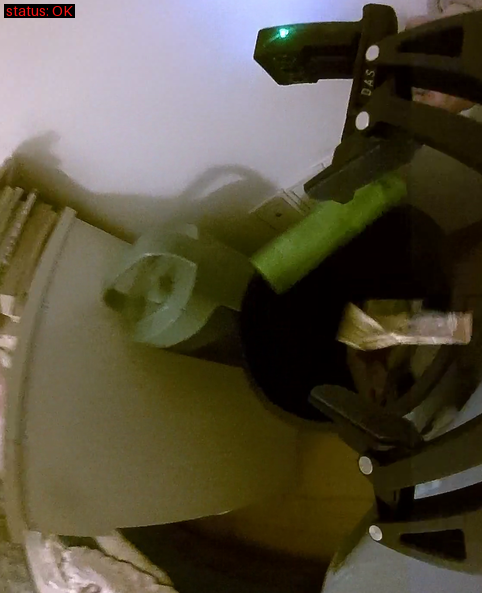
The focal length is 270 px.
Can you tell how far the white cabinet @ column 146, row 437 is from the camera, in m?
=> around 0.395m
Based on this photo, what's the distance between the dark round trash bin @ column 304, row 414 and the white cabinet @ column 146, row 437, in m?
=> around 0.300m
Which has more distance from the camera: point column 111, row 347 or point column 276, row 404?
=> point column 111, row 347
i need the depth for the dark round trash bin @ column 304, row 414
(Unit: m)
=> around 0.245m
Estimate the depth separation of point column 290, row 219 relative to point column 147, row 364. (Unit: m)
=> around 0.071m
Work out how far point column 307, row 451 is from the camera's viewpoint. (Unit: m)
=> around 0.688m
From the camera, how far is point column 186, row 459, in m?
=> around 0.431m
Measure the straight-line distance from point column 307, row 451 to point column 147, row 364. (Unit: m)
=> around 0.558m
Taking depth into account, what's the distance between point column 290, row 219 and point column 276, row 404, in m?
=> around 0.381m
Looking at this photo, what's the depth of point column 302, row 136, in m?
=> around 0.365m
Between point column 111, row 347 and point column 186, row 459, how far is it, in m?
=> around 0.253m
